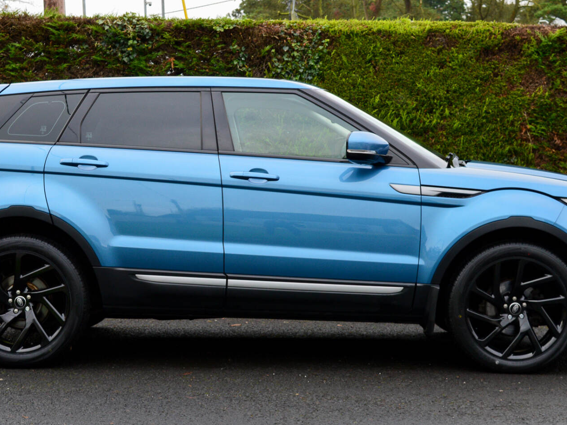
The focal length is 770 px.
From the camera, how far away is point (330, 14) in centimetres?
4950

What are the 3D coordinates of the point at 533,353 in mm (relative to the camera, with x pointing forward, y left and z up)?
(5036, -1637, -925)

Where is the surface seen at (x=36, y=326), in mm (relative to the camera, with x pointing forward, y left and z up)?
(4991, 1619, -745)

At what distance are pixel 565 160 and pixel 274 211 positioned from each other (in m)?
5.74

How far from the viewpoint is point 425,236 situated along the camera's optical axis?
16.0ft

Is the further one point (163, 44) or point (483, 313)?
point (163, 44)

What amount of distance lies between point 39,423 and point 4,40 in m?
6.59

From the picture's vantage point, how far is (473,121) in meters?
9.33

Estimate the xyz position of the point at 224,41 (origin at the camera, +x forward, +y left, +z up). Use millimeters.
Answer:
(9484, 729, 2098)

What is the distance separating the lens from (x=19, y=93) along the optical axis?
528 cm

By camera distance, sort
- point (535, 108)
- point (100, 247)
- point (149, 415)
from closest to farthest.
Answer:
point (149, 415) → point (100, 247) → point (535, 108)

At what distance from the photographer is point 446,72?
933 centimetres

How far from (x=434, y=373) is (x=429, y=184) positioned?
126cm

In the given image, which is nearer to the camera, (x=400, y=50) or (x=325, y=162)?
(x=325, y=162)

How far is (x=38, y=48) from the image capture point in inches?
368

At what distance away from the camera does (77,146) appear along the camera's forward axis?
5048mm

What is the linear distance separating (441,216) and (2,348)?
9.83ft

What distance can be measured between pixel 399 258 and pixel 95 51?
19.5ft

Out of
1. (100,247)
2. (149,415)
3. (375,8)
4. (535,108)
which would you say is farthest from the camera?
(375,8)

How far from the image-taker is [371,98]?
9.42 m

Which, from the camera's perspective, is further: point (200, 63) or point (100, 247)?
point (200, 63)

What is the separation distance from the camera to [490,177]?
16.4 feet

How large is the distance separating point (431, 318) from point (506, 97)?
5.17 meters
